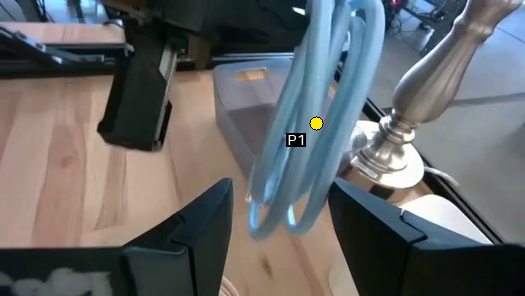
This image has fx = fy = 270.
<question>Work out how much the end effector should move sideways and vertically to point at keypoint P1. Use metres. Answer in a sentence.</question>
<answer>The offset is 0.009m right and 0.029m up.</answer>
